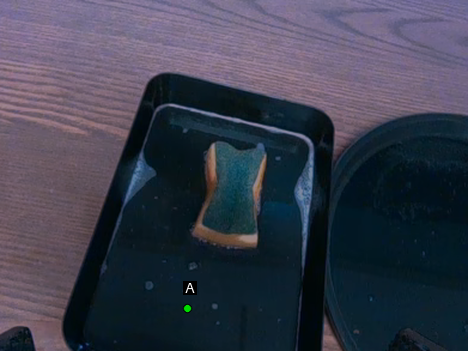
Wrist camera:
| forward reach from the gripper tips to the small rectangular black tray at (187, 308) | 18.1 centimetres. |
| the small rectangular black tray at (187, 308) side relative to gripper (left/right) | Left. |
